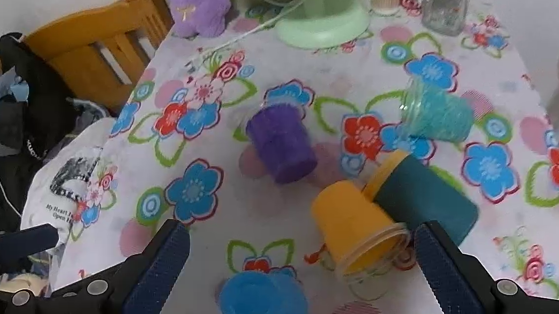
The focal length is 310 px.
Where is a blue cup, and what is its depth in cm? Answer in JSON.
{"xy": [263, 306], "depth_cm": 20.9}
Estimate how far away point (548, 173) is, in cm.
29.5
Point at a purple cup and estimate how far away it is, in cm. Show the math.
Pixel: (282, 143)
Edges: (257, 155), (307, 130)
Size in pixels = √((307 − 257)² + (155 − 130)²) = 56 px
Real size ≈ 6.2 cm
Distance from the camera = focal length × real size ÷ size in pixels = 310 × 6.2 ÷ 56 = 34.3 cm
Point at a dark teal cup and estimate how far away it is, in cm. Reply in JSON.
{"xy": [427, 198], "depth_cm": 26.1}
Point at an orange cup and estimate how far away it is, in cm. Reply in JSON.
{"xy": [351, 227], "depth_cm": 25.0}
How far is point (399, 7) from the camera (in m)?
0.54
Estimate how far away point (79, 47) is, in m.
0.70
